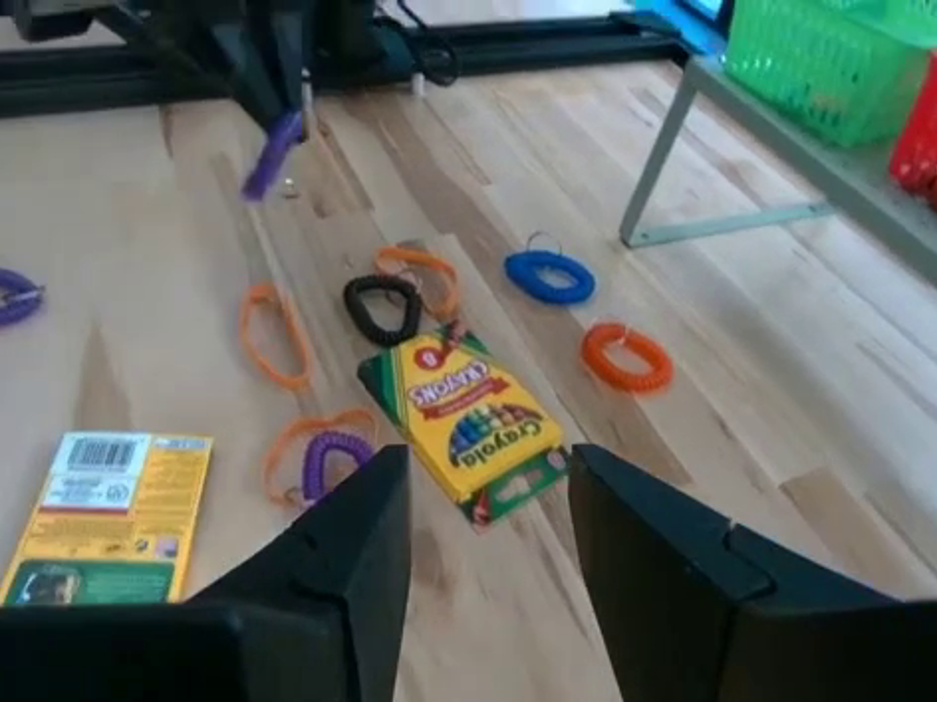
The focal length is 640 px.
**Question:** With x increasing rightward, is the step dx from the purple coil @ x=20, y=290 to the image centre positive?
**Answer:** Yes

**Question:** From which side should air be blown at the purple coil to move it away from the photo's middle, right or left?
**Answer:** Right

